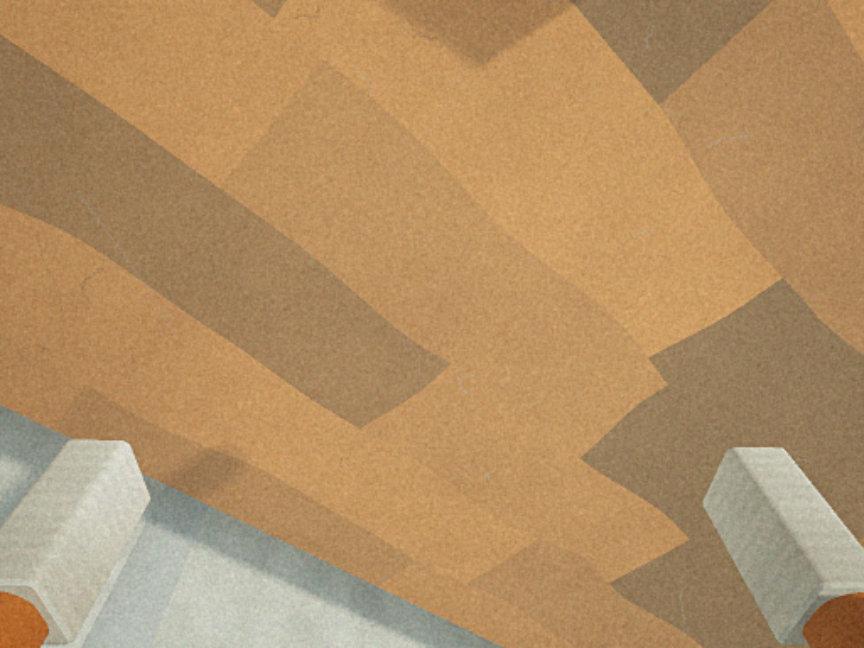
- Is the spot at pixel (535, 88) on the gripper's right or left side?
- right
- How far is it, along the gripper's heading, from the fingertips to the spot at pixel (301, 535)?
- around 9.6 cm
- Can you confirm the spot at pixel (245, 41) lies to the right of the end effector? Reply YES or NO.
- NO
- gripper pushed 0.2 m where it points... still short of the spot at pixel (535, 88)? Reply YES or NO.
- NO
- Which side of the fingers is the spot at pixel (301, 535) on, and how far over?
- left: 6.2 cm
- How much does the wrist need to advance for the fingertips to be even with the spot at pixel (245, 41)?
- around 9.7 cm
